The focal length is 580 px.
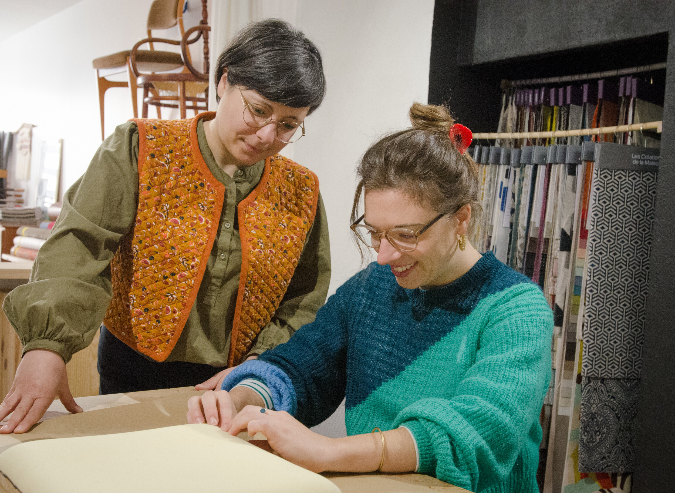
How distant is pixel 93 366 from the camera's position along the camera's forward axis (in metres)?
2.35

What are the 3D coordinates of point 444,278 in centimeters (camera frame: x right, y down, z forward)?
(21, 6, 115)

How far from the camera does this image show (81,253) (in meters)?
1.11

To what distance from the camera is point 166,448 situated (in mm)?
751

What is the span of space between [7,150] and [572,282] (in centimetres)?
872

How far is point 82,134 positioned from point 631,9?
20.6ft

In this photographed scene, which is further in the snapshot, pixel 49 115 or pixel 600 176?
pixel 49 115

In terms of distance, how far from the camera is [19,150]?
817 cm

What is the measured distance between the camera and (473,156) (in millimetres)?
2123

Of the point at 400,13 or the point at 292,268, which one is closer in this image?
the point at 292,268

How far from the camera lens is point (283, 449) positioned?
826 mm

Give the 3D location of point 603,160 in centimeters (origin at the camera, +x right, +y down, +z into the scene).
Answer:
(78, -25, 170)

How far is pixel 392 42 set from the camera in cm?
224

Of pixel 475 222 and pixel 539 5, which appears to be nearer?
pixel 475 222

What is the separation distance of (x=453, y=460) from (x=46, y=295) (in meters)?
0.74

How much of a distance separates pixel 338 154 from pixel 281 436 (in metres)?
1.75

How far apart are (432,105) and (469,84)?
1122 millimetres

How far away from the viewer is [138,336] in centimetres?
124

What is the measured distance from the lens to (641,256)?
5.70ft

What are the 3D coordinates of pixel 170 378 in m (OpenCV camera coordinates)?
(-0.39, 0.31, 1.35)

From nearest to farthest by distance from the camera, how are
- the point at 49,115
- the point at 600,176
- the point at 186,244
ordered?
the point at 186,244 → the point at 600,176 → the point at 49,115

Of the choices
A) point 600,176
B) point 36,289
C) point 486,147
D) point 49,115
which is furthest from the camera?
point 49,115

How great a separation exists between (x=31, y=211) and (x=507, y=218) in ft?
18.9
